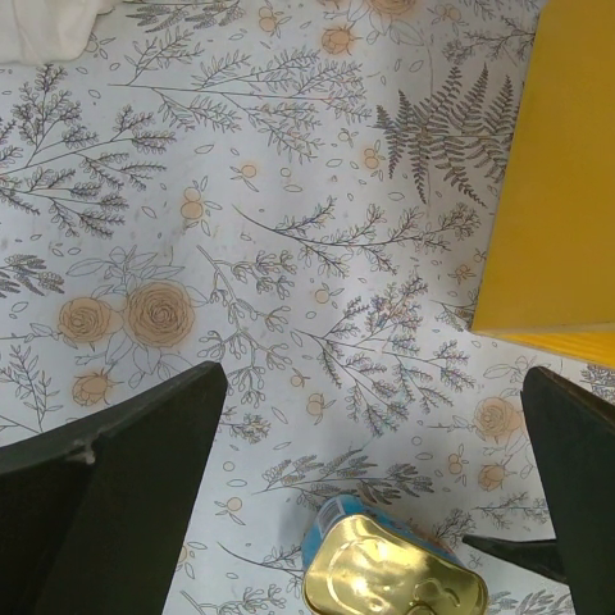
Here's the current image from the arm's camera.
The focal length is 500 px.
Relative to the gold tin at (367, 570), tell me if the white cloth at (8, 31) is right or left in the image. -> Left
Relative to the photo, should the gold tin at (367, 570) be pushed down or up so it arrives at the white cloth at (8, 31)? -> Up
